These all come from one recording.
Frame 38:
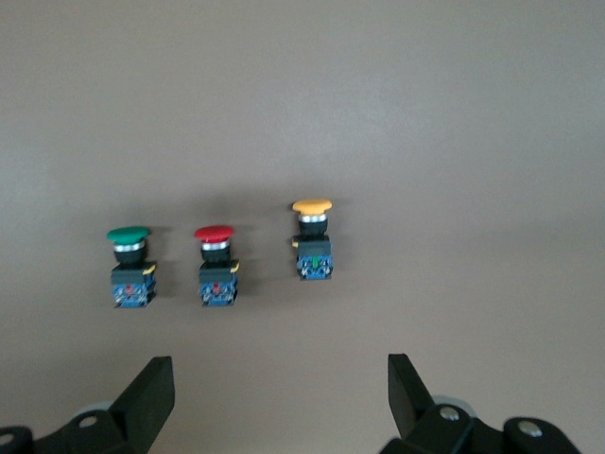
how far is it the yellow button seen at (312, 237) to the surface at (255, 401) Close to 20.8 centimeters.
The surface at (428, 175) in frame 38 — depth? Its depth is about 38.6 centimeters.
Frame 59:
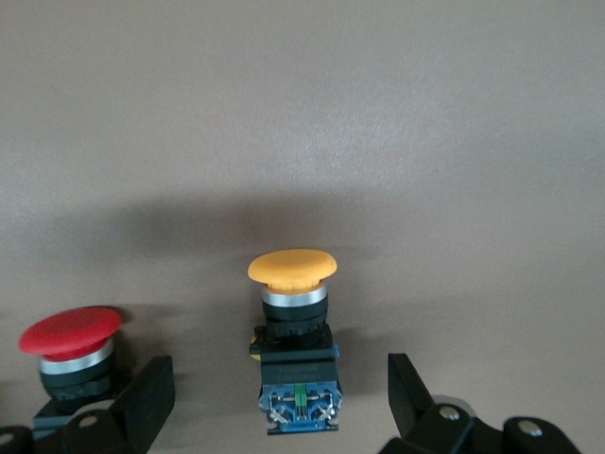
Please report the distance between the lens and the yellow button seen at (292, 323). It's roughly 16.3 centimeters from the lens.
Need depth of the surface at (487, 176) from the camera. Looks like 18.1 centimeters.
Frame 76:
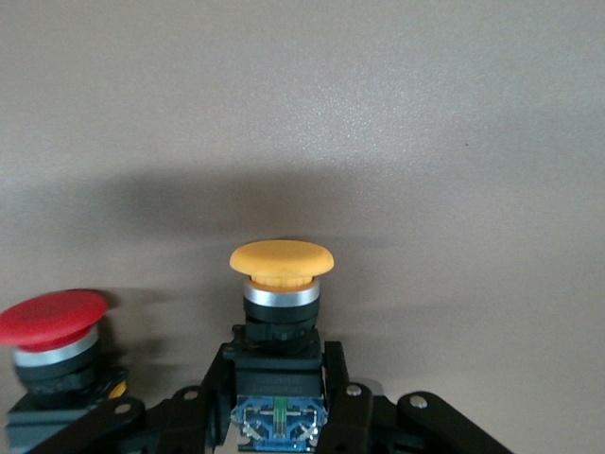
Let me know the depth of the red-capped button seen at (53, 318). Roughly 14.4 centimeters.
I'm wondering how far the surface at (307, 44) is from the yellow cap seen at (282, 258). Approximately 8.7 centimeters.
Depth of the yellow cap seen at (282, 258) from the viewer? Around 13.7 centimeters.
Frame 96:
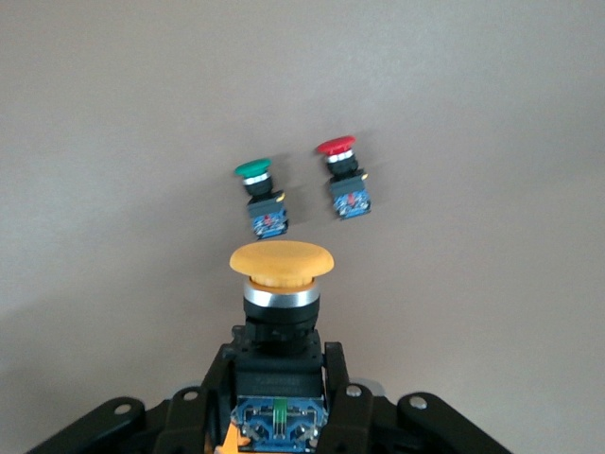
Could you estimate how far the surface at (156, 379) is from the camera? 47.7 centimeters, roughly.
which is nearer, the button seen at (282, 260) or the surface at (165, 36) Closer: the button seen at (282, 260)
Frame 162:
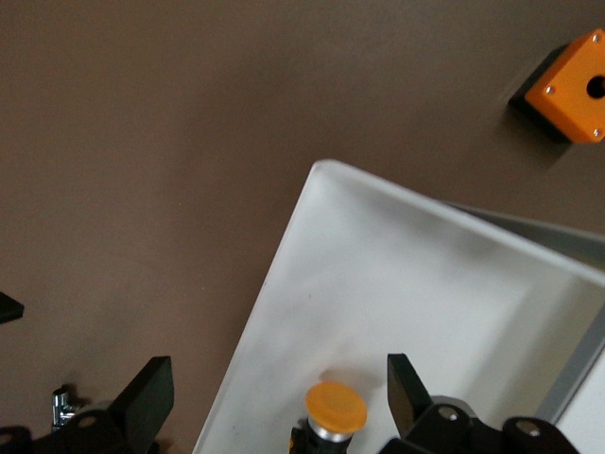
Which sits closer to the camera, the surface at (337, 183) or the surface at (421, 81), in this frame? The surface at (337, 183) is in front.
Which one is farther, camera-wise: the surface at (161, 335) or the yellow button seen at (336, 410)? The surface at (161, 335) lies farther out.
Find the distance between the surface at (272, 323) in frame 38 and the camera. Close to 40.9 centimeters.
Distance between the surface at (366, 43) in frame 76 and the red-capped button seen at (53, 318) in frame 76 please I get 16.7 centimeters.
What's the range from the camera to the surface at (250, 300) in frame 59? It's 18.5 centimeters away.
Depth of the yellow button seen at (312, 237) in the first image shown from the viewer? 37.6 centimeters, roughly.
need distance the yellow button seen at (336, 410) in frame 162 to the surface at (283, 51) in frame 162 Just about 36.4 centimeters.
